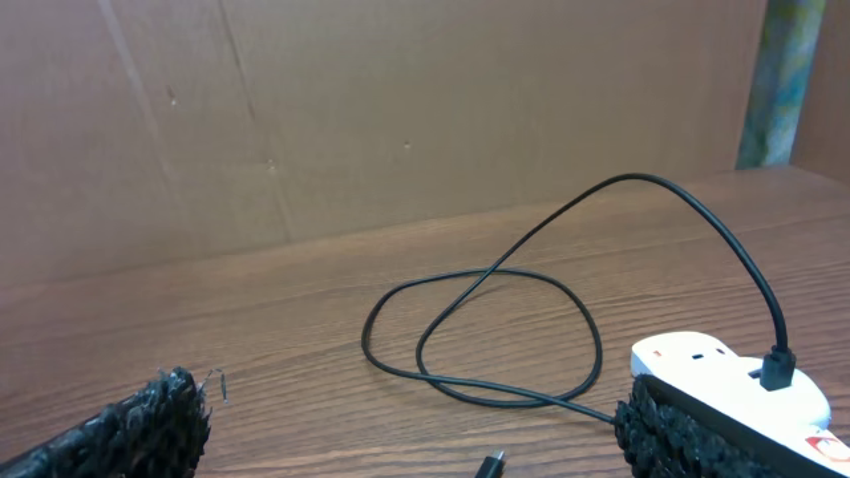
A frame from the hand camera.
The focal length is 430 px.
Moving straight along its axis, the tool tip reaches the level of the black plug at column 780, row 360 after 1.8 inches.
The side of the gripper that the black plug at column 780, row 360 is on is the right.
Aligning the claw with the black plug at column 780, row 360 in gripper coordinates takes 4.9 inches to the right and 1.2 inches down.
